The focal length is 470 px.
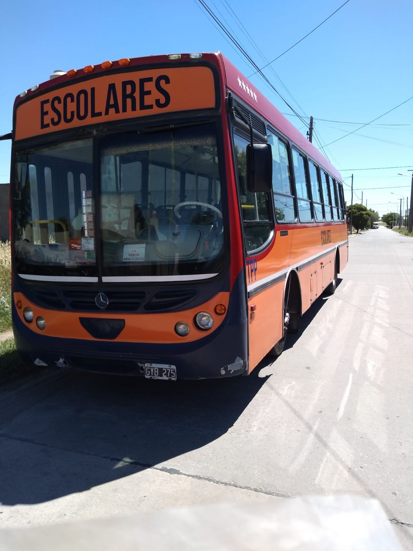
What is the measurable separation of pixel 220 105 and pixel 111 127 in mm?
968

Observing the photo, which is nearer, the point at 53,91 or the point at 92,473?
the point at 92,473

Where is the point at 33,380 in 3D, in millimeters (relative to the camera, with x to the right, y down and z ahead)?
(-1941, 1178, 5324)

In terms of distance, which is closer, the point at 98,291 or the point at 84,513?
the point at 84,513

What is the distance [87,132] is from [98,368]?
2.08m

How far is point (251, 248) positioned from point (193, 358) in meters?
1.12

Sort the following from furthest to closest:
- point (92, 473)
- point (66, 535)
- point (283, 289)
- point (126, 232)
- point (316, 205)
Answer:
point (316, 205) > point (283, 289) > point (126, 232) > point (92, 473) > point (66, 535)

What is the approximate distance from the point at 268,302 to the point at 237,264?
972mm

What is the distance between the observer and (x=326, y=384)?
205 inches

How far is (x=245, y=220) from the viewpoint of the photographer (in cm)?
416

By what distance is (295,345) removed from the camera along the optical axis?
22.6ft

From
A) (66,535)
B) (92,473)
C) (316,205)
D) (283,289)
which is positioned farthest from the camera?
(316,205)

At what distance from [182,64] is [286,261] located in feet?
8.35

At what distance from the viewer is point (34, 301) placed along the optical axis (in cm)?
446

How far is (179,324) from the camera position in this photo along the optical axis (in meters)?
3.89

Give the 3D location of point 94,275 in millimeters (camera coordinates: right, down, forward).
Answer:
(-970, -4, 4125)

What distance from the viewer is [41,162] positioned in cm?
450

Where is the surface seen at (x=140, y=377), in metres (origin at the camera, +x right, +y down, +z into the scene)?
(-0.76, 1.18, 5.49)

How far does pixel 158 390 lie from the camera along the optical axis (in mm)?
5012

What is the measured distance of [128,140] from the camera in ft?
13.2

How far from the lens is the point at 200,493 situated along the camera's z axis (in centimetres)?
313

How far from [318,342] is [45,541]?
505 cm
